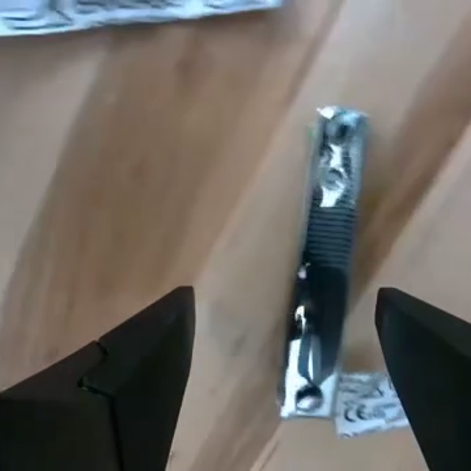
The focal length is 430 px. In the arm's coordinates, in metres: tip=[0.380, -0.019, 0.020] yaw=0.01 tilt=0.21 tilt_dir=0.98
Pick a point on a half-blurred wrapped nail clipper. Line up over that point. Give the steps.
Half-blurred wrapped nail clipper: at (326, 249)
Where the gripper would land: (280, 302)
Error right in the image ≈ 0.010 m
Error up in the image ≈ 0.016 m
Image right, in the arm's axes = (cos(yaw), sin(yaw)) = (cos(0.01), sin(0.01)) = (1.000, 0.010)
Image up, in the arm's axes = (-sin(yaw), cos(yaw)) = (-0.010, 1.000)
Move = error right × image right + error up × image up = 0.010 × (1.000, 0.010) + 0.016 × (-0.010, 1.000) = (0.010, 0.016) m
Target = tip + move = (0.380, -0.019) + (0.010, 0.016) = (0.390, -0.003) m
Length of the move = √(0.010² + 0.016²) = 0.019 m
Lined up before moving (within 0.02 m)? 0.019 < 0.02, so yes
